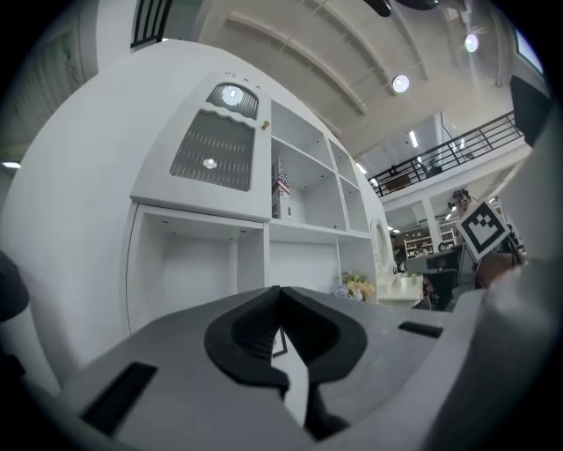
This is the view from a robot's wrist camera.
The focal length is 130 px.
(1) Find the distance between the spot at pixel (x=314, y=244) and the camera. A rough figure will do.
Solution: 76 centimetres
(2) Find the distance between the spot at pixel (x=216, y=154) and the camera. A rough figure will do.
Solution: 28 centimetres
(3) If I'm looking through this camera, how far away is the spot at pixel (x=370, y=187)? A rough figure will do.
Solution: 205 centimetres
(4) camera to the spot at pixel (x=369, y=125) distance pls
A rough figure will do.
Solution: 435 centimetres
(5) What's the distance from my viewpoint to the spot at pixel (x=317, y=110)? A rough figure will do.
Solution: 427 centimetres
